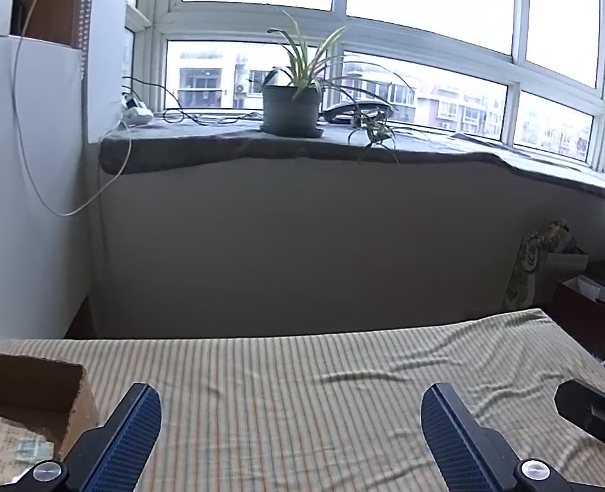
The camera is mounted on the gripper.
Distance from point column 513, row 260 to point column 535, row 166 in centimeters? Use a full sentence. From point column 535, row 166 to point column 513, row 260 it is 28 cm.
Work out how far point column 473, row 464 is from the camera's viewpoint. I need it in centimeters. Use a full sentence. The photo places point column 473, row 464 at a depth of 8 cm.
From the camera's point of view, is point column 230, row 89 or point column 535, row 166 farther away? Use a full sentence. Comparing how far point column 535, row 166 and point column 230, row 89 are from the camera, the farther is point column 230, row 89.
